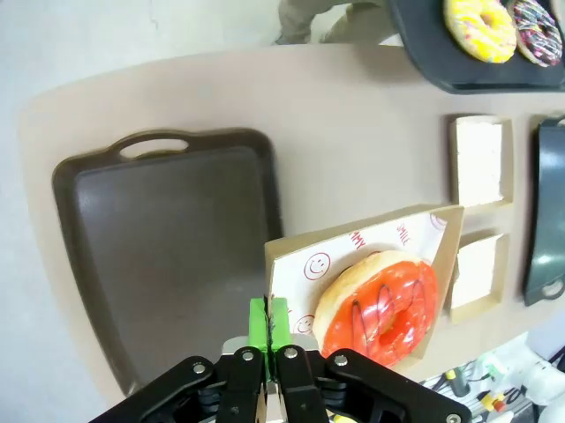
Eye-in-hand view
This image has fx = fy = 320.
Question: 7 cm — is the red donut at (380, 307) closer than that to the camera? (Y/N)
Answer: N.

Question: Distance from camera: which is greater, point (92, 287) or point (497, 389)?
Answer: Point (497, 389).

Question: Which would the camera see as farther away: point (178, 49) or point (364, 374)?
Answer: Point (178, 49).

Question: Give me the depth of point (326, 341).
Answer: 16.1 cm.

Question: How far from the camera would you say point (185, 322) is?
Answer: 42.4 cm.

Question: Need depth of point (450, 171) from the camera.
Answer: 44.1 cm.

